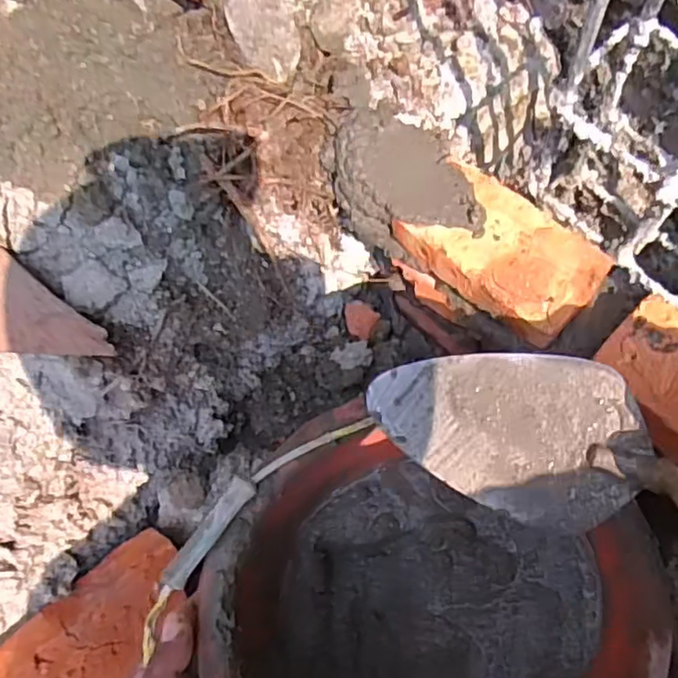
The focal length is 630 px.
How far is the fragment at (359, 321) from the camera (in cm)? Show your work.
Edge pixels: (361, 301), (361, 341)
Actual size: about 4.0 cm
Size in the image = 341 - 301 = 40 px
Distance = focal length * actual size / size in the image = 630 * 4.0 / 40 = 63.0 cm
